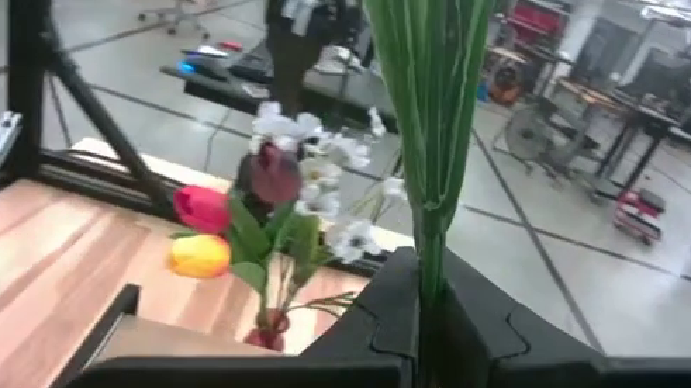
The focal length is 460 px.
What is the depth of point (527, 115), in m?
4.988
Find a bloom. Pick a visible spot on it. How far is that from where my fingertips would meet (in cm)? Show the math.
Where the fingertips would meet: pixel (421, 262), depth: about 10.9 cm
Bloom: pixel (199, 203), depth: about 33.6 cm
Forward = object depth - fingertip depth = 33.6 - 10.9 = 22.7 cm
Right of the fingertips: about -14.1 cm
Down from the fingertips: about -0.5 cm
Straight-line distance = sqrt(forward^2 + right^2 + down^2) = sqrt(22.7^2 + (-14.1)^2 + (-0.5)^2) = 26.7 cm
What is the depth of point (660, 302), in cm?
306.2
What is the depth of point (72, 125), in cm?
83.7
